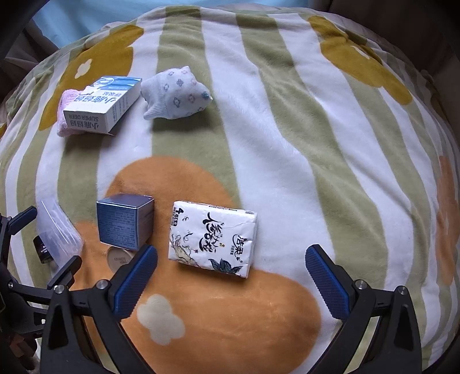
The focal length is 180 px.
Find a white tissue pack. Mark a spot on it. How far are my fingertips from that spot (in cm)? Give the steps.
Where the fingertips would meet: pixel (231, 245), depth ≈ 12.9 cm
White tissue pack: pixel (213, 238), depth ≈ 11.9 cm
Forward = object depth - fingertip depth = 11.9 - 12.9 = -1.0 cm
Right of the fingertips ≈ -1.3 cm
Down from the fingertips ≈ -0.8 cm
Distance = √(forward² + right² + down²) = √((-1.0)² + (-1.3)² + (-0.8)²) = 1.8 cm
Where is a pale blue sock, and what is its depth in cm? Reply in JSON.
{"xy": [175, 93], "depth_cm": 13.1}
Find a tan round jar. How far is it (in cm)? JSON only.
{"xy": [119, 258], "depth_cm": 11.6}
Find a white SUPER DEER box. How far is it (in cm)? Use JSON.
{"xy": [103, 106], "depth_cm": 12.2}
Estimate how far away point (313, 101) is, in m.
0.183
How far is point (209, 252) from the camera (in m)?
0.118
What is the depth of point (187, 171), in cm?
14.6
